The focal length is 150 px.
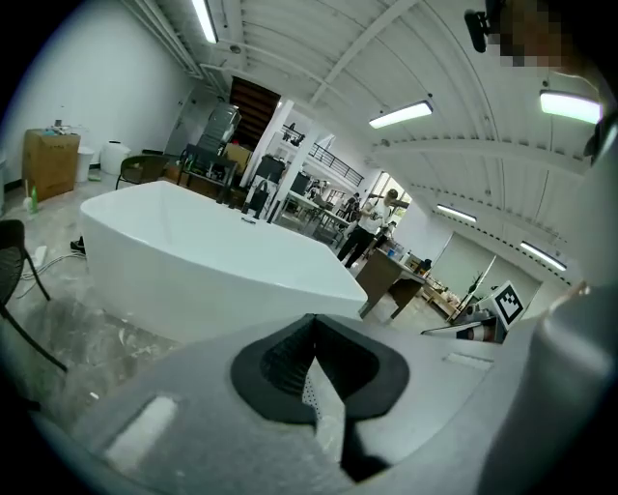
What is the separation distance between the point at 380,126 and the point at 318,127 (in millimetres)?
1383

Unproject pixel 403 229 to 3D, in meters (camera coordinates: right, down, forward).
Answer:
(3.871, -0.657, 5.493)

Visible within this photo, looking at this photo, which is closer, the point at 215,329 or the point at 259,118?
the point at 215,329

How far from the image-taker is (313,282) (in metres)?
0.65

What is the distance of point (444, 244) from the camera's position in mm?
4133

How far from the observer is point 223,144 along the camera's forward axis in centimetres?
257.1

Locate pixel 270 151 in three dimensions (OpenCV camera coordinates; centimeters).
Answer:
(-126.6, -300.9, 411.6)

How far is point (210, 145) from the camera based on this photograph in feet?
7.91

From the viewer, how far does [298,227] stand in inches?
145.70

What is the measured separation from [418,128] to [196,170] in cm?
420.1

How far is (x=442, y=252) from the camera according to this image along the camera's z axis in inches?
166.78

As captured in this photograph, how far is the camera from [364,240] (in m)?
2.37

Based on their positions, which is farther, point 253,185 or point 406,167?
point 406,167

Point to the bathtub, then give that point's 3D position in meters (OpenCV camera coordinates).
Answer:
(192, 260), at (-0.377, 0.049, 0.392)

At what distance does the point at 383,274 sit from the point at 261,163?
10.695ft

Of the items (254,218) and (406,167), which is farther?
(406,167)

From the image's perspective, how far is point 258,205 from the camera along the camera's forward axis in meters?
2.62

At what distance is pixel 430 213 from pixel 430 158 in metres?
3.37
